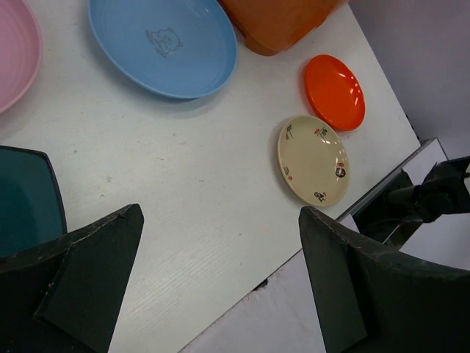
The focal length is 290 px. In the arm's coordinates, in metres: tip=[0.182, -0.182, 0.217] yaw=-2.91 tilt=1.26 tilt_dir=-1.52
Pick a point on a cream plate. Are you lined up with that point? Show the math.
Cream plate: pixel (313, 165)
Going straight down, the gripper lands at: (134, 245)
Gap right in the picture ≈ 0.270 m
Gap up in the picture ≈ 0.143 m
Picture right, in the arm's axes = (cos(yaw), sin(yaw)) = (cos(-2.91), sin(-2.91)) = (-0.973, -0.230)
Picture up, in the arm's axes = (-sin(yaw), cos(yaw)) = (0.230, -0.973)
Move = gap right · picture right + gap up · picture up = 0.270 · (-0.973, -0.230) + 0.143 · (0.230, -0.973) = (-0.230, -0.201) m
Target = tip + move = (0.182, -0.182) + (-0.230, -0.201) = (-0.048, -0.383) m
Length of the move = √((-0.230)² + (-0.201)²) = 0.305 m
Lined up (within 0.02 m)? 0.305 ≥ 0.02, so no
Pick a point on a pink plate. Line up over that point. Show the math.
Pink plate: pixel (20, 33)
Going straight down, the gripper lands at: (134, 245)
Gap right in the picture ≈ -0.146 m
Gap up in the picture ≈ 0.213 m
Picture right, in the arm's axes = (cos(yaw), sin(yaw)) = (cos(-2.91), sin(-2.91)) = (-0.973, -0.230)
Picture up, in the arm's axes = (-sin(yaw), cos(yaw)) = (0.230, -0.973)
Move = gap right · picture right + gap up · picture up = -0.146 · (-0.973, -0.230) + 0.213 · (0.230, -0.973) = (0.191, -0.174) m
Target = tip + move = (0.182, -0.182) + (0.191, -0.174) = (0.373, -0.356) m
Length of the move = √(0.191² + (-0.174)²) = 0.258 m
Lined up already (within 0.02 m)? 0.258 ≥ 0.02, so no
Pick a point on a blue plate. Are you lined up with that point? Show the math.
Blue plate: pixel (173, 45)
Going straight down, the gripper lands at: (134, 245)
Gap right in the picture ≈ 0.019 m
Gap up in the picture ≈ 0.269 m
Picture right, in the arm's axes = (cos(yaw), sin(yaw)) = (cos(-2.91), sin(-2.91)) = (-0.973, -0.230)
Picture up, in the arm's axes = (-sin(yaw), cos(yaw)) = (0.230, -0.973)
Move = gap right · picture right + gap up · picture up = 0.019 · (-0.973, -0.230) + 0.269 · (0.230, -0.973) = (0.043, -0.266) m
Target = tip + move = (0.182, -0.182) + (0.043, -0.266) = (0.225, -0.448) m
Length of the move = √(0.043² + (-0.266)²) = 0.269 m
Lined up (within 0.02 m)? 0.269 ≥ 0.02, so no
